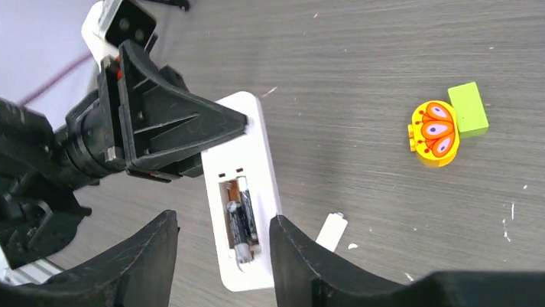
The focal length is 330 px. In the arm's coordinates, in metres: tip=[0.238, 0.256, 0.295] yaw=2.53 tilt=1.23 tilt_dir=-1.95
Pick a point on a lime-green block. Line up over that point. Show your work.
Lime-green block: at (467, 103)
Spot straight below the gripper: (356, 257)
Error right in the image ≈ 0.128 m
Error up in the image ≈ 0.146 m
Image right, in the arm's axes = (cos(yaw), sin(yaw)) = (cos(2.53), sin(2.53)) = (-0.819, 0.574)
Image up, in the arm's axes = (-sin(yaw), cos(yaw)) = (-0.574, -0.819)
Move = error right × image right + error up × image up = 0.128 × (-0.819, 0.574) + 0.146 × (-0.574, -0.819) = (-0.189, -0.046) m
New position = tip + move = (0.238, 0.256) + (-0.189, -0.046) = (0.049, 0.210) m
Length of the move = √((-0.189)² + (-0.046)²) = 0.195 m
Lined up already (within 0.02 m)? 0.195 ≥ 0.02, so no
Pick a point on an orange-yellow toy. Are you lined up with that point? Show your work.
Orange-yellow toy: at (433, 134)
Spot straight below the gripper: (356, 257)
Error right in the image ≈ 0.095 m
Error up in the image ≈ 0.118 m
Image right, in the arm's axes = (cos(yaw), sin(yaw)) = (cos(2.53), sin(2.53)) = (-0.819, 0.574)
Image up, in the arm's axes = (-sin(yaw), cos(yaw)) = (-0.574, -0.819)
Move = error right × image right + error up × image up = 0.095 × (-0.819, 0.574) + 0.118 × (-0.574, -0.819) = (-0.146, -0.042) m
New position = tip + move = (0.238, 0.256) + (-0.146, -0.042) = (0.092, 0.214) m
Length of the move = √((-0.146)² + (-0.042)²) = 0.152 m
Lined up (within 0.02 m)? 0.152 ≥ 0.02, so no
